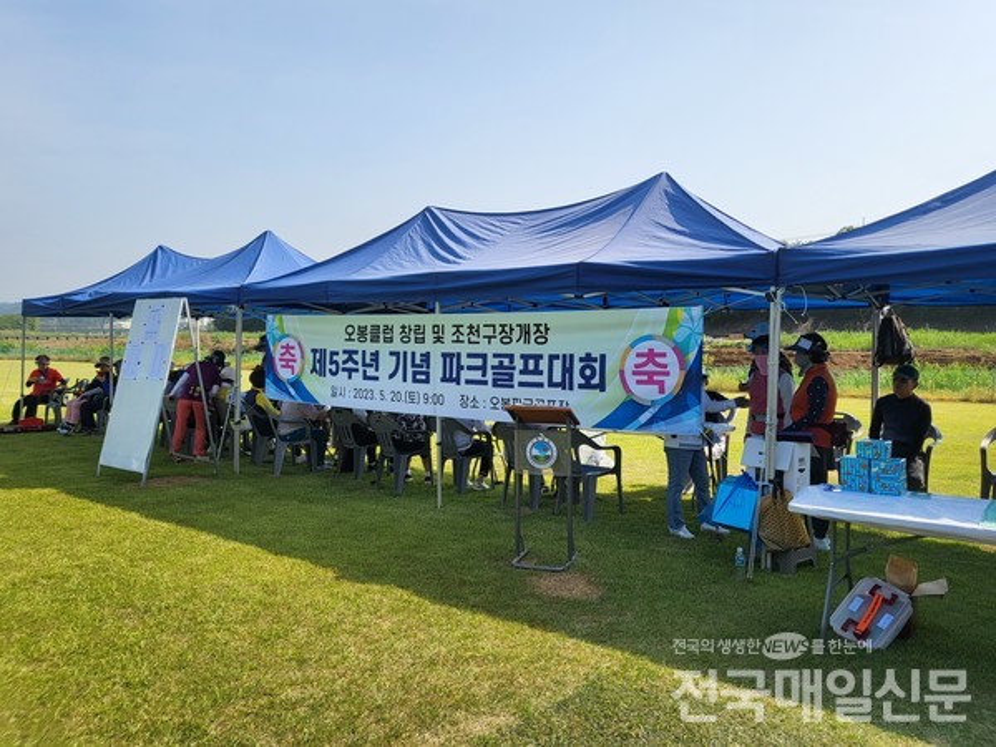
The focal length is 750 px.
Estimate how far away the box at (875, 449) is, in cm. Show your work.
Edges: (855, 448), (891, 450)
True span ≈ 21.3 cm
Apparent span = √((891 - 855)² + (450 - 448)²) = 36 px
Distance from the camera = focal length · true span / apparent span = 750 · 21.3 / 36 = 443.8 cm
